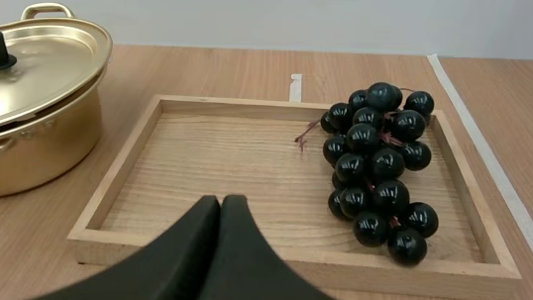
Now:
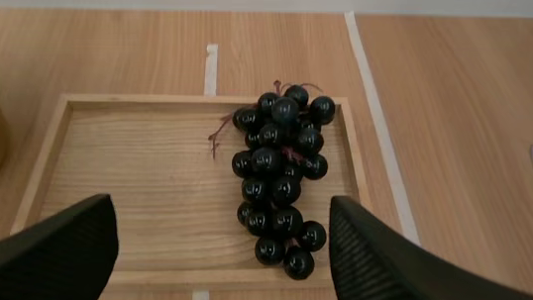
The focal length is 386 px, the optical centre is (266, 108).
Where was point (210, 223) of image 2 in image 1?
[296, 213]
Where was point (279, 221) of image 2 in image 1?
[382, 193]
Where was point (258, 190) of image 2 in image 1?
[354, 166]
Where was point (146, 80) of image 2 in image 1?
[232, 97]
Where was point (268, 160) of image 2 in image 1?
[366, 135]
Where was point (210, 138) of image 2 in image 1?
[296, 140]
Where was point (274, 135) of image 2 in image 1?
[371, 117]
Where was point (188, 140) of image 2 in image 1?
[273, 141]
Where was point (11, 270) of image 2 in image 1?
on the gripper
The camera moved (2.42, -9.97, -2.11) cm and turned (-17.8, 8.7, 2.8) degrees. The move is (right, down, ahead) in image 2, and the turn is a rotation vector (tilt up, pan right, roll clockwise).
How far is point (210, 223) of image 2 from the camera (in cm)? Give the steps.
Match in image 1: (296, 213)
Lens distortion: small
With the camera's turn undone = (296, 213) rotated by (17.8, -8.7, -2.8) degrees = (239, 90)
Parallax in y = 90 − 223 = -133 px
Pixels from centre = 90 − 108 = -18 px
Depth = (focal length × move down − pixels from centre × move ahead) / parallax = (386 × (-9.97) − (-18) × (-2.11)) / (-133) = (-3848.42 − 37.98) / (-133) = -3886.4 / (-133) = 29.2 cm
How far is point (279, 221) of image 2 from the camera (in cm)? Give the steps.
Match in image 1: (382, 193)
Lens distortion: small
With the camera's turn undone = (382, 193) rotated by (17.8, -8.7, -2.8) degrees = (320, 67)
Parallax in y = 67 − 221 = -154 px
Pixels from centre = 67 − 108 = -41 px
Depth = (focal length × move down − pixels from centre × move ahead) / parallax = (386 × (-9.97) − (-41) × (-2.11)) / (-154) = (-3848.42 − 86.51) / (-154) = -3934.93 / (-154) = 25.6 cm
